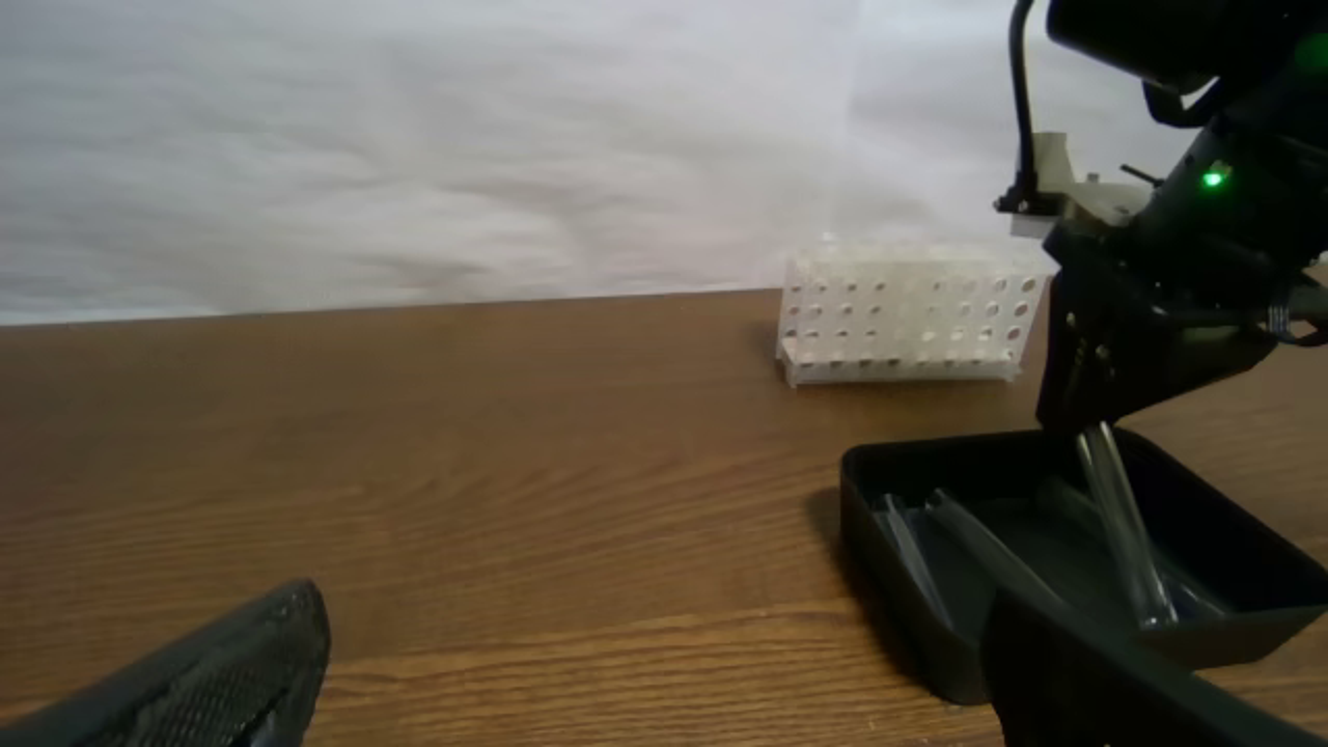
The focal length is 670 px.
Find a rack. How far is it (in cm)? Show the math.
Location: (914, 314)
Opposite edges: (911, 243), (915, 378)
Apparent size = sqrt((915 - 911)^2 + (378 - 243)^2) = 135 px
Real size ≈ 10.1 cm
Depth = focal length * real size / apparent size = 670 * 10.1 / 135 = 50.1 cm
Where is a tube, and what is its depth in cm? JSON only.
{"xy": [1123, 517], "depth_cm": 31.7}
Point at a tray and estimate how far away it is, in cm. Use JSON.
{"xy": [914, 609], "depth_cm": 28.3}
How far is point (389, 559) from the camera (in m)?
0.343
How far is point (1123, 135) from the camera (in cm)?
64.2
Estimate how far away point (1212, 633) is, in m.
0.275
